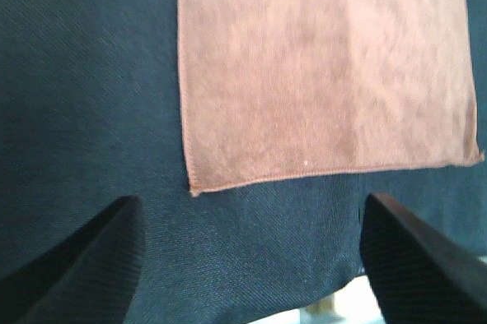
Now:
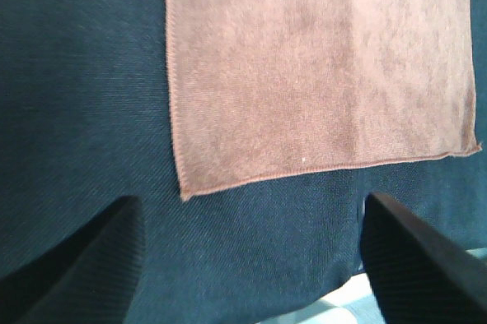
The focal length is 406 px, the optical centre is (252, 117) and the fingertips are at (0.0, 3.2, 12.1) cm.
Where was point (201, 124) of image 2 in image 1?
[209, 128]
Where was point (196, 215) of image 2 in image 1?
[204, 210]
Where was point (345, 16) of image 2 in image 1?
[343, 32]
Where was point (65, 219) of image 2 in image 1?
[87, 210]
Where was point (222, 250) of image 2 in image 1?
[228, 244]
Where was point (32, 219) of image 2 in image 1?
[59, 208]
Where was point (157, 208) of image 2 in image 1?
[169, 202]
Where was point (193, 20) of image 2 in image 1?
[202, 35]
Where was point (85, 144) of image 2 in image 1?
[105, 143]
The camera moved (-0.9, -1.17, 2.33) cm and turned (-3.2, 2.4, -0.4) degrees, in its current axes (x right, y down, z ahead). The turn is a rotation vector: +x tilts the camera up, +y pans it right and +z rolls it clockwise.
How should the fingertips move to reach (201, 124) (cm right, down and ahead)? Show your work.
Same point in image 1: (209, 128)
Lens distortion: small
Without the rotation = (209, 128) rotated by (3.2, -2.4, 0.4) degrees = (192, 105)
Parallax in y = 105 − 124 = -19 px
Pixels from centre = 105 − 117 = -12 px
Depth = (focal length × move down − pixels from centre × move ahead) / parallax = (406 × (-1.17) − (-12) × 2.33) / (-19) = (-475.02 − (-27.96)) / (-19) = -447.06 / (-19) = 23.5 cm
Right of the camera = (x − centre x) × depth / focal length = (201 − 252) × 23.5 / 406 = -3.0 cm
Down from the camera = (y − centre y) × depth / focal length = (124 − 117) × 23.5 / 406 = 0.4 cm
Offset = (right, down, depth) − fingertips = (-3.0, 0.4, 23.5) − (0.0, 3.2, 12.1) = (-3.0, -2.8, 11.4) cm
Between the fingers? no
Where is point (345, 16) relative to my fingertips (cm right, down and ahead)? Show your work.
Same point in image 1: (343, 32)
Lens distortion: small
Without the rotation = (343, 32) rotated by (3.2, -2.4, 0.4) degrees = (327, 9)
Parallax in x = 327 − 345 = -18 px
Pixels from centre = 327 − 252 = 75 px
Depth = (focal length × move right − pixels from centre × move ahead) / parallax = (406 × (-0.9) − 75 × 2.33) / (-18) = (-365.4 − 174.75) / (-18) = -540.15 / (-18) = 30.0 cm
Right of the camera = (x − centre x) × depth / focal length = (345 − 252) × 30.0 / 406 = 6.9 cm
Down from the camera = (y − centre y) × depth / focal length = (16 − 117) × 30.0 / 406 = -7.5 cm
Offset = (right, down, depth) − fingertips = (6.9, -7.5, 30.0) − (0.0, 3.2, 12.1) = (6.9, -10.7, 17.9) cm
Between the fingers? no
